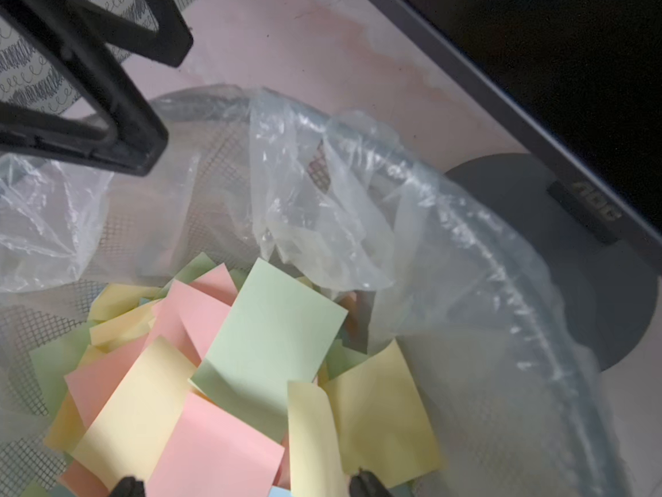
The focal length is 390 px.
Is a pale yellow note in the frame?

yep

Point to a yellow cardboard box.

No yellow cardboard box in view, so I can't say.

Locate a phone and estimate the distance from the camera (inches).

I don't see any phone in this image.

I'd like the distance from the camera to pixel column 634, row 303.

15.4 in

